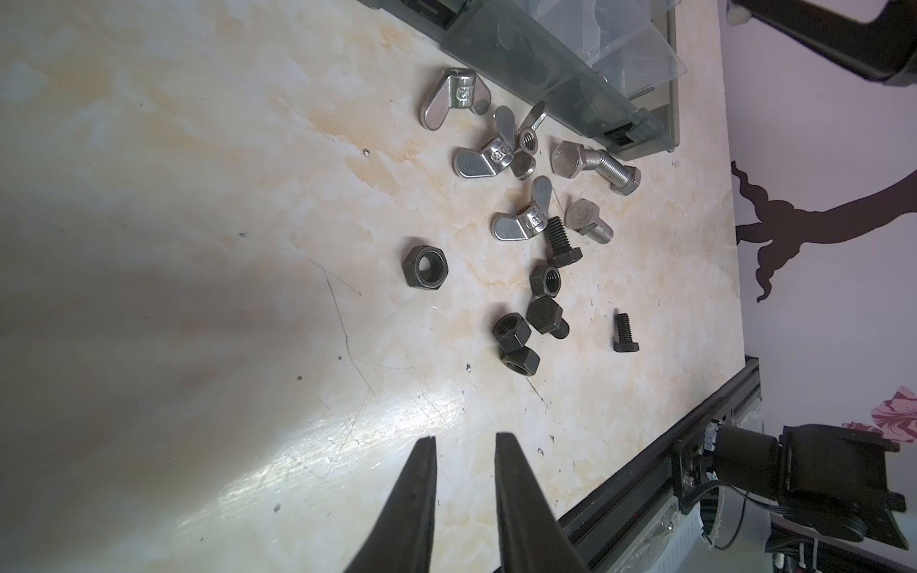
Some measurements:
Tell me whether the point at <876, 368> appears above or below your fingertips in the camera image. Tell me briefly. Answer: The point at <876, 368> appears above the fingertips in the camera image.
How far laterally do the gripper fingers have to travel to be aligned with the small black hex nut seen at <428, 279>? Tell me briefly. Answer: My estimate is 1.7 cm to the left.
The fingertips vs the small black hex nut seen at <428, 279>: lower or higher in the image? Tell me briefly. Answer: In the image, the fingertips appear lower than the small black hex nut seen at <428, 279>.
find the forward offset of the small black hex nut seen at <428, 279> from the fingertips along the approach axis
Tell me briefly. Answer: Around 8.7 cm forward.
